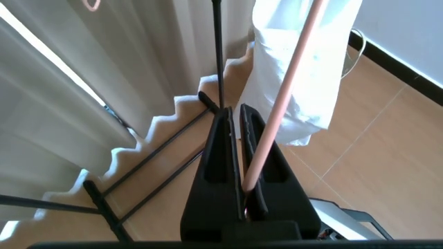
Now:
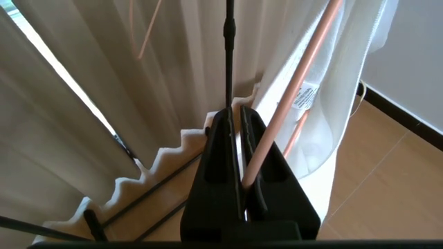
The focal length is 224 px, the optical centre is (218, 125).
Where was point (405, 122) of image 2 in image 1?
[404, 76]
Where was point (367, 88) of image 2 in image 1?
[367, 42]
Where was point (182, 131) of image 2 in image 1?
[175, 98]
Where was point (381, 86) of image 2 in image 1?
[379, 40]
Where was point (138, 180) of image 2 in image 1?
[134, 149]
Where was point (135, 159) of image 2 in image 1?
[129, 129]
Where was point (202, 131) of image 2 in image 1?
[196, 96]
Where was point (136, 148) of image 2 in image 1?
[130, 119]
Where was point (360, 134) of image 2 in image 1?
[357, 91]
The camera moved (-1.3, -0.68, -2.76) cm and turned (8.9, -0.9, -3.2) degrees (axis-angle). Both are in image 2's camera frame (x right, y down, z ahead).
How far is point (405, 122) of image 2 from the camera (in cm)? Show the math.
Same point in image 1: (404, 76)
Lens distortion: small
With the camera's turn undone = (404, 76) rotated by (-8.9, 0.9, 3.2) degrees = (408, 122)
Disparity in x = 408 − 405 = 3 px, too small to triangulate
Depth ≈ 127.5 cm
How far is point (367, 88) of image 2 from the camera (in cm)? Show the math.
Same point in image 1: (367, 42)
Lens distortion: small
With the camera's turn undone = (367, 42) rotated by (-8.9, 0.9, 3.2) degrees = (369, 87)
Disparity in x = 369 − 367 = 2 px, too small to triangulate
Depth ≈ 136.9 cm
